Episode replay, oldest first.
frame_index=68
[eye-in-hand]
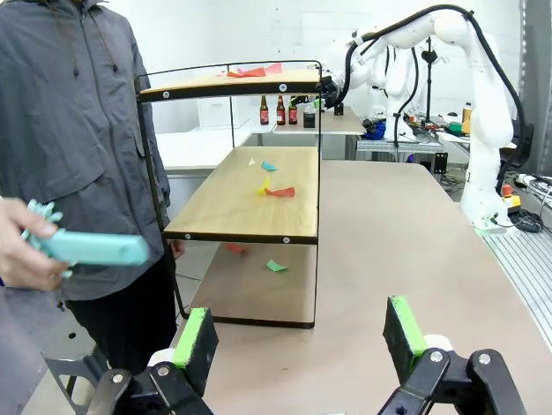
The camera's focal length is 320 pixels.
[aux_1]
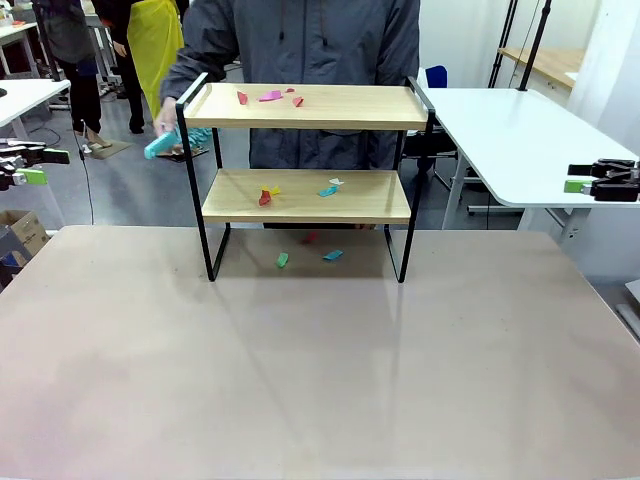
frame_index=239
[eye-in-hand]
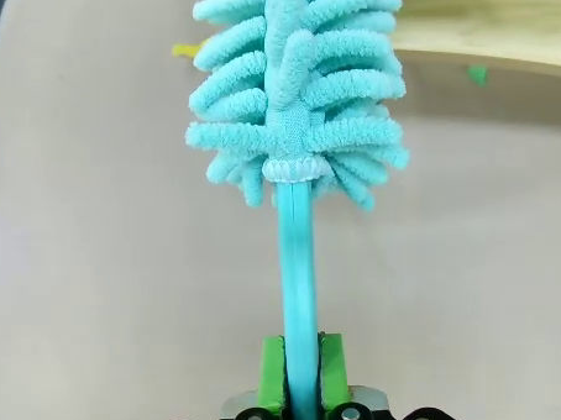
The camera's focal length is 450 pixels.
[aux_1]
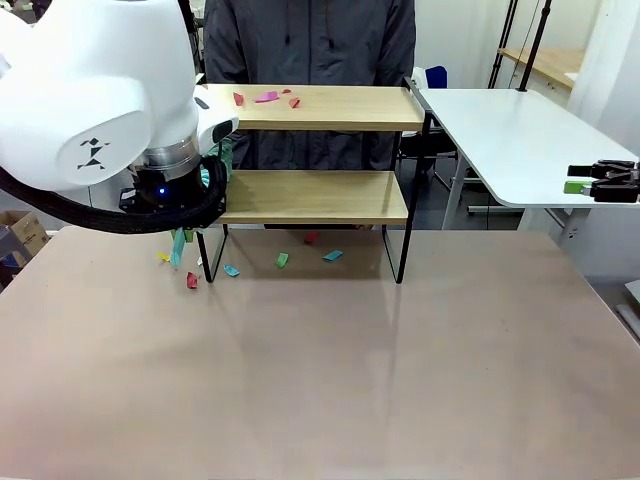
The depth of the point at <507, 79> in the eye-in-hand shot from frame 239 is 0.355 meters.
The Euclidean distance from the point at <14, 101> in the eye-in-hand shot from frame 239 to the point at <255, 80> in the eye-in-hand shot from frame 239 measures 0.440 meters.
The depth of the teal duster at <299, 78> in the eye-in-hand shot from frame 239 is 0.113 meters.
